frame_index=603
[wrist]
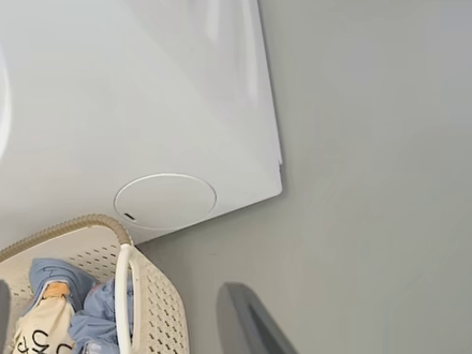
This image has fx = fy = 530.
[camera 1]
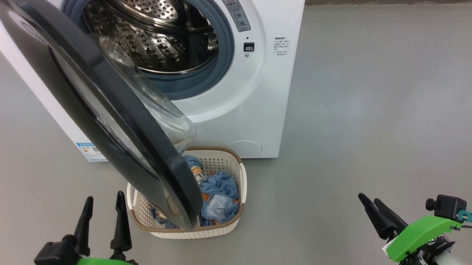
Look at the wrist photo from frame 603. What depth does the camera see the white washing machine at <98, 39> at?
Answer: 15.8 inches
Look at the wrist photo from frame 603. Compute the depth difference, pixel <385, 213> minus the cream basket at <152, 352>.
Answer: 3.5 inches
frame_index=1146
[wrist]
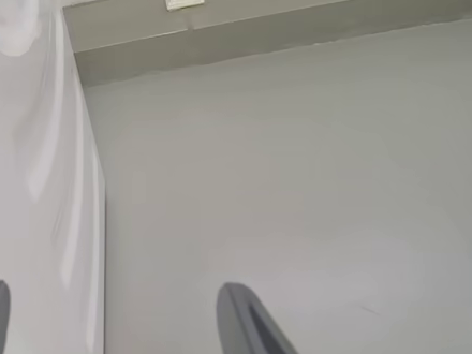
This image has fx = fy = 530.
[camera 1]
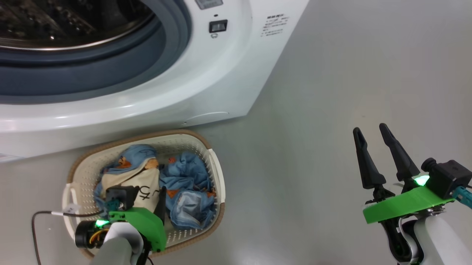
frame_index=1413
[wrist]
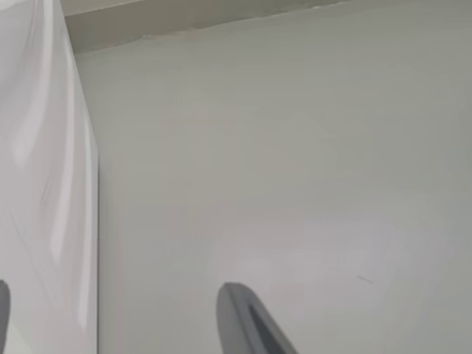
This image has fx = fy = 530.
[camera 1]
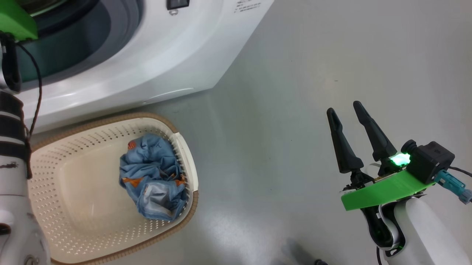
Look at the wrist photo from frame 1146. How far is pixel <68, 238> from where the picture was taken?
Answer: 17.7 inches
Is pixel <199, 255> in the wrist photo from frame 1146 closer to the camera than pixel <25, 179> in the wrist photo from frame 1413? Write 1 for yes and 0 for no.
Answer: 0
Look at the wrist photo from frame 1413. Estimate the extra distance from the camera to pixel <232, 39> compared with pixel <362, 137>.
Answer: 9.4 inches
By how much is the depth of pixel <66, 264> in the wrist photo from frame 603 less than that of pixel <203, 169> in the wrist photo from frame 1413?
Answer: 5.7 inches
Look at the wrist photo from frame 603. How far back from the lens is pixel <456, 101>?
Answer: 23.2 inches
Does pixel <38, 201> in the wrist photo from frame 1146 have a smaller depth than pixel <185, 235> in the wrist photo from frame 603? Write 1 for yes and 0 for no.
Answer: 1
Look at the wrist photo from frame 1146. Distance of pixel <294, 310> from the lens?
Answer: 23.5 inches
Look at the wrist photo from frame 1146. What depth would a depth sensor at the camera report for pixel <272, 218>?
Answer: 28.2 inches
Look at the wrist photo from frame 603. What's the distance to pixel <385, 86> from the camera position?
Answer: 25.2 inches
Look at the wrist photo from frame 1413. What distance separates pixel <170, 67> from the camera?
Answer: 37.3 inches
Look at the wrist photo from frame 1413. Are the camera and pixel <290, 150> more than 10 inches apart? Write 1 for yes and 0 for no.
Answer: 1
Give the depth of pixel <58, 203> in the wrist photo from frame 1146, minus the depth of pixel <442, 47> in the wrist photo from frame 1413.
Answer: -19.5 inches
